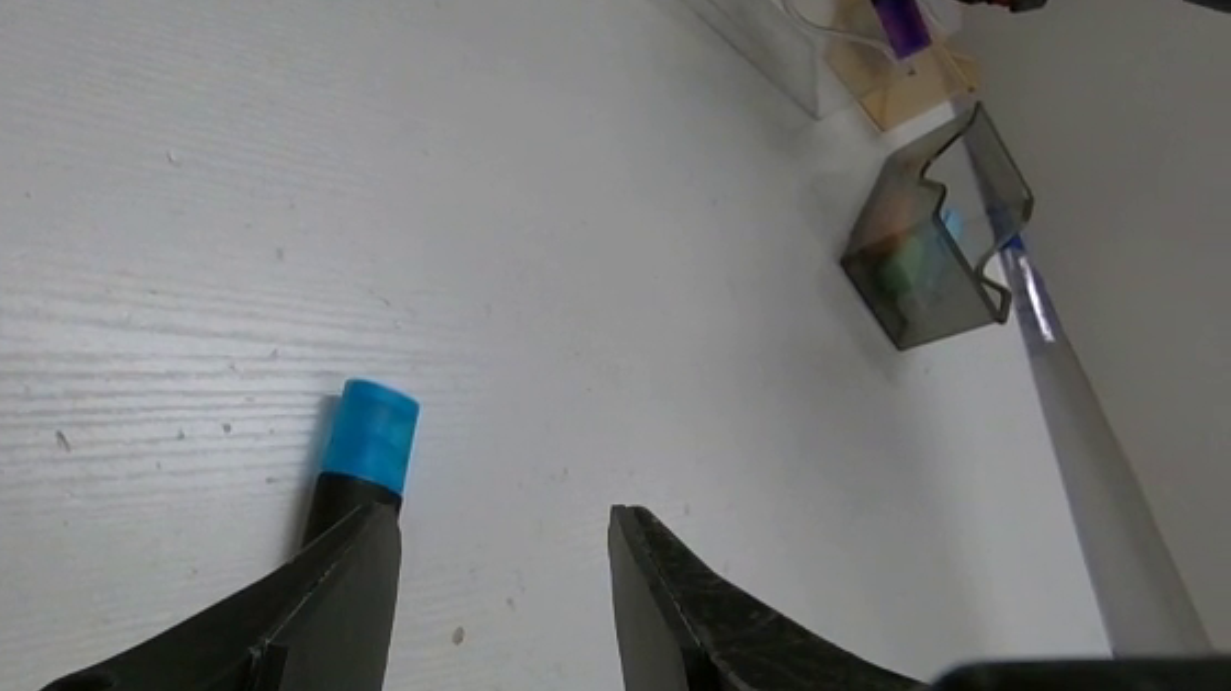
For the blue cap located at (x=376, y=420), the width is 2.5 cm.
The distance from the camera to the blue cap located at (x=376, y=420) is 26.4 cm.
